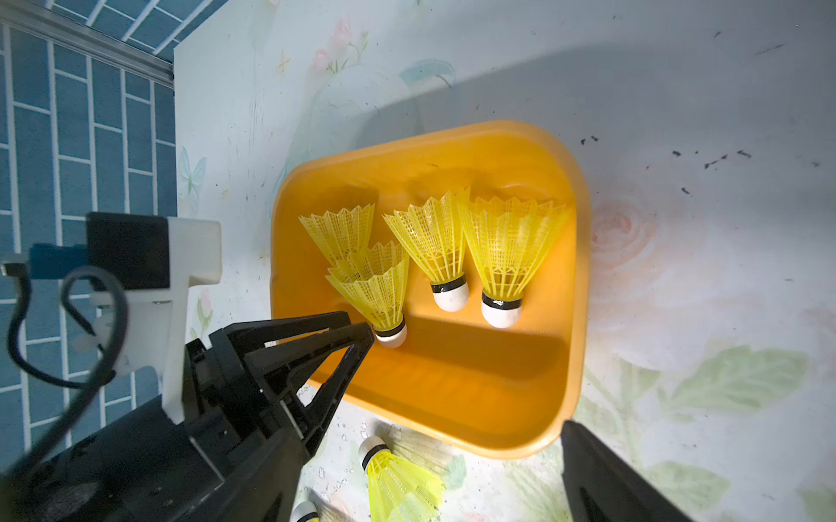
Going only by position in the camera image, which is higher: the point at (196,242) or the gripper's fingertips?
the point at (196,242)
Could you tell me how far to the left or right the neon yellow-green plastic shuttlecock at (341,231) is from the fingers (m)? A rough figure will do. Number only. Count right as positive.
-0.07
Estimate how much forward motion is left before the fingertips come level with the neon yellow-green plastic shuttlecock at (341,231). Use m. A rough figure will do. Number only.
0.18
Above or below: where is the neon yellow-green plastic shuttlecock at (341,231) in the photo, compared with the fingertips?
above
